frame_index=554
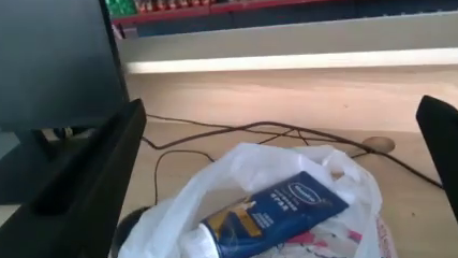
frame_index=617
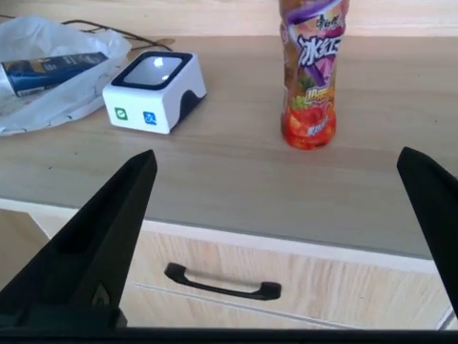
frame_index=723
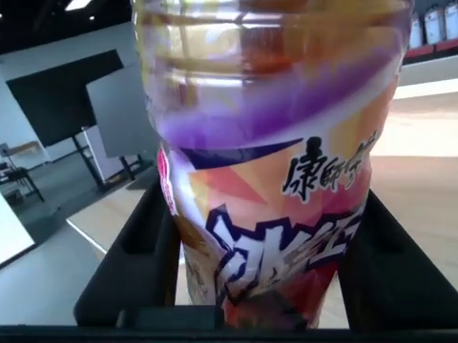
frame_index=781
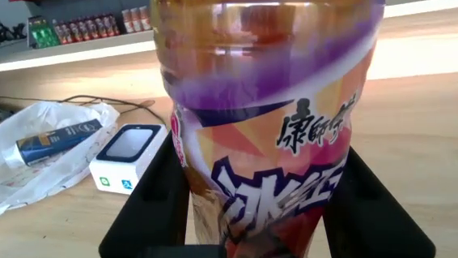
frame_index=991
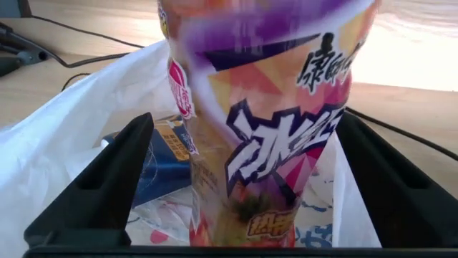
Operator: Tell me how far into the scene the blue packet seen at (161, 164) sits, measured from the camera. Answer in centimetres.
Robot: 17.6
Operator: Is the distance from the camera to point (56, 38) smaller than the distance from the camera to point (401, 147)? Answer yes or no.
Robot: No.
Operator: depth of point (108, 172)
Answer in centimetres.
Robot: 8.3
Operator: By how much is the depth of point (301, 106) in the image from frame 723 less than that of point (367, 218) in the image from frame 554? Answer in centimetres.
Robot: 32.3
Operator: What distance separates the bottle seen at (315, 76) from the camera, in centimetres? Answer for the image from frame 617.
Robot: 30.7
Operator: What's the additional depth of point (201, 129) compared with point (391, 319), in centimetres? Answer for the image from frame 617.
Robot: 12.4
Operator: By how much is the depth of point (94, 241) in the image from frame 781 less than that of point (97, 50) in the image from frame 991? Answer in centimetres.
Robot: 7.9
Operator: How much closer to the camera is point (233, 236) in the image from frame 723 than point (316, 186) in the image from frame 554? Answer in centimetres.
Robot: 38.3
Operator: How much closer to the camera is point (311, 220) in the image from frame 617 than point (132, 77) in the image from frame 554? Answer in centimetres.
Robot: 42.5
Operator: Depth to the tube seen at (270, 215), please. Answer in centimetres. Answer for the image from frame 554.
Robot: 41.6
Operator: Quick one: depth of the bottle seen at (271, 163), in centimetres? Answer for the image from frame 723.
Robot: 6.7
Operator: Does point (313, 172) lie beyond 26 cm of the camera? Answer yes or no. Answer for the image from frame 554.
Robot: Yes.
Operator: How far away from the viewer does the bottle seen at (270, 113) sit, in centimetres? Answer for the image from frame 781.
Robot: 6.4
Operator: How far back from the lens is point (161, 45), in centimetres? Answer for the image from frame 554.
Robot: 57.8
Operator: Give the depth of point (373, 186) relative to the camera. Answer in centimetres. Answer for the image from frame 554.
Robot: 39.8
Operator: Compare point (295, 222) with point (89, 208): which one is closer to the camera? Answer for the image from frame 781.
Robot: point (295, 222)
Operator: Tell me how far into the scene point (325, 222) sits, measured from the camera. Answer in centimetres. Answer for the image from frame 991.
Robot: 18.0
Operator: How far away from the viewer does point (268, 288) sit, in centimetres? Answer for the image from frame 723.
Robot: 8.6
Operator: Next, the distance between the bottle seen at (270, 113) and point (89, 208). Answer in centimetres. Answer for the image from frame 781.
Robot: 45.5
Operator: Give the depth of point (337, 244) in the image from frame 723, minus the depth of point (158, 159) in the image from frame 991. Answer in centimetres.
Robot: -9.3
